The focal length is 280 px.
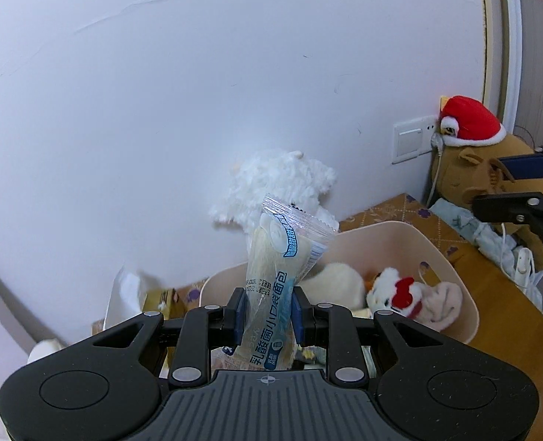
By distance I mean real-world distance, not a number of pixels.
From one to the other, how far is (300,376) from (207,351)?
28 millimetres

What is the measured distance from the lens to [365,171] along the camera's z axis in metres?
0.52

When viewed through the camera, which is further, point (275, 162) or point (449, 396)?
point (275, 162)

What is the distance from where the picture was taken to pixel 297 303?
11.5 cm

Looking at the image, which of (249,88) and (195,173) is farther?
(195,173)

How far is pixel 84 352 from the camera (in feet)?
0.19

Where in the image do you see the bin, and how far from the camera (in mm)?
(432, 252), 316 mm

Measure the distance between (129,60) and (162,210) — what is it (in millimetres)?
223

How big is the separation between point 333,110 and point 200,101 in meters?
0.21

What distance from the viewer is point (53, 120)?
0.822 ft

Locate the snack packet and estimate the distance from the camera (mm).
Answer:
[275,282], 139 mm

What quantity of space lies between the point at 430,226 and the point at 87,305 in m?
0.70

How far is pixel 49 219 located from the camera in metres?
0.31

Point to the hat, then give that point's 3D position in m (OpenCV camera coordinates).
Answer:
(469, 123), at (0.406, -0.202, 0.431)

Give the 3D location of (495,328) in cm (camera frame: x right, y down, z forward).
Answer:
(35.8, 17.0, 30.5)

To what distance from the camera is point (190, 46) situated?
283mm

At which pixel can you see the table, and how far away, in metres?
(499,300), 0.337 metres

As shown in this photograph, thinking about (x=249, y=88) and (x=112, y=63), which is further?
(x=249, y=88)

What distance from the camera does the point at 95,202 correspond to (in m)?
0.34

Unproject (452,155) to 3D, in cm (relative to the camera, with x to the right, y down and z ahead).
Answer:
(39.0, -14.2, 49.0)

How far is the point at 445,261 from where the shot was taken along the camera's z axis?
29.1 cm
